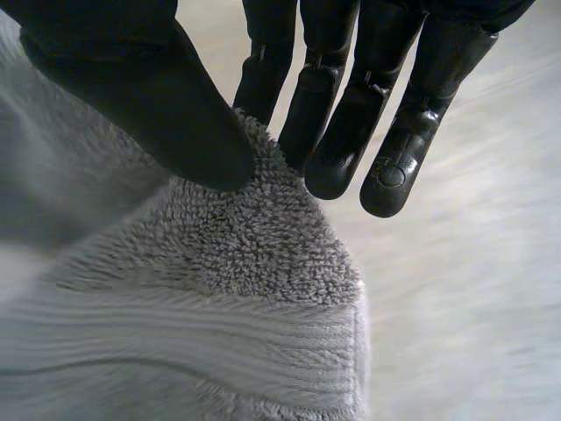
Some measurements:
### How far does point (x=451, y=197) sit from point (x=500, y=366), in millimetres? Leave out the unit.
315

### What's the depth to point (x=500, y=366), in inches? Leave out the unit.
23.4

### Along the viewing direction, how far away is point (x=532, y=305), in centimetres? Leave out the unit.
64.1

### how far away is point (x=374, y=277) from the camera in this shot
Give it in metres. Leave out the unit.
0.617

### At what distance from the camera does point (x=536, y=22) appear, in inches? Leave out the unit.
34.8

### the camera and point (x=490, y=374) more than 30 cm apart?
Yes

